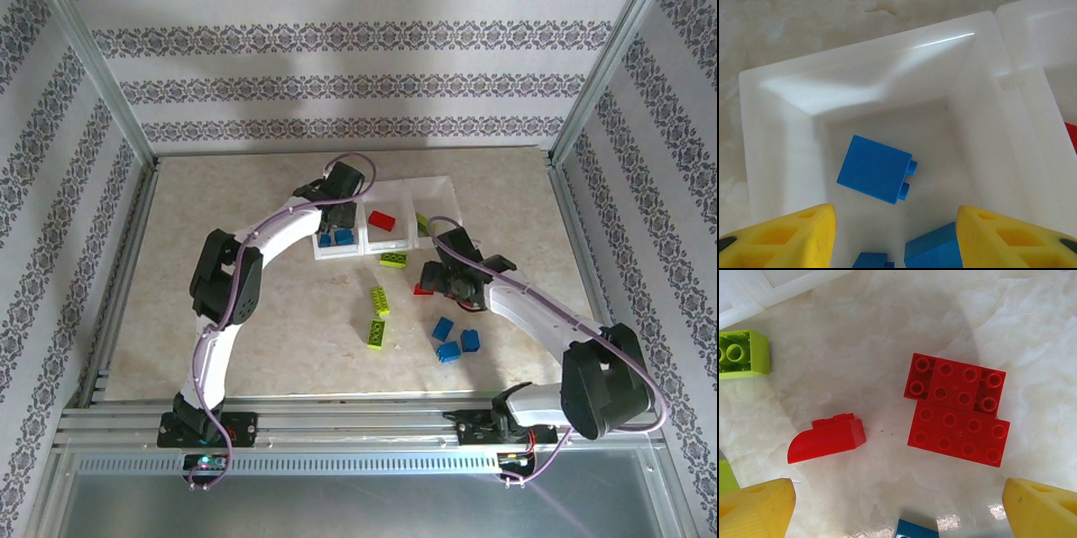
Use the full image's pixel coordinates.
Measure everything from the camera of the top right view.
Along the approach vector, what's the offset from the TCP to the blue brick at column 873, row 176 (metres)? about 0.039 metres
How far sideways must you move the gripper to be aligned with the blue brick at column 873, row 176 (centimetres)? 1.4 centimetres left
